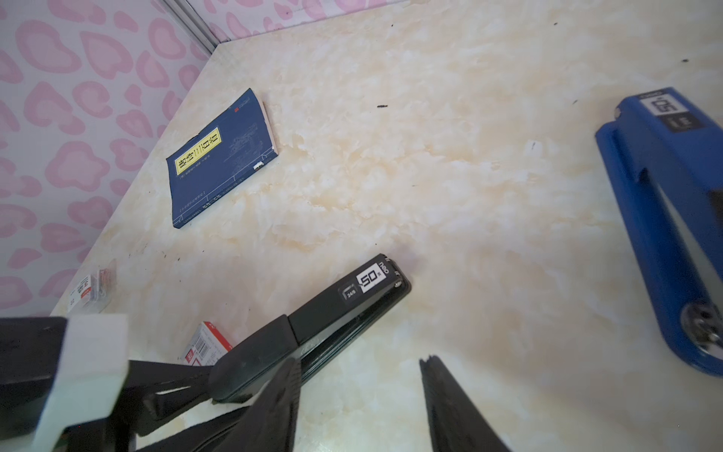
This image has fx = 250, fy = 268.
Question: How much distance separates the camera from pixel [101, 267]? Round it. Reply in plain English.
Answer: Looks like 42 cm.

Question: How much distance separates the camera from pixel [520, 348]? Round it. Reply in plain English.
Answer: Looks like 16 cm.

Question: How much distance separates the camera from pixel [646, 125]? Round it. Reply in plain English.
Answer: Looks like 15 cm.

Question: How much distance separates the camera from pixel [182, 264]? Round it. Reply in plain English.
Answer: Looks like 34 cm.

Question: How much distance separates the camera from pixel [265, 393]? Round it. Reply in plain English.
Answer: Looks like 7 cm.

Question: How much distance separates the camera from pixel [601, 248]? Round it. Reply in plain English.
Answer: Looks like 17 cm.

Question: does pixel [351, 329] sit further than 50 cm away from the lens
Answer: No

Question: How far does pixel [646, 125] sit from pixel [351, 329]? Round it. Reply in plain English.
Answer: They're about 22 cm apart.

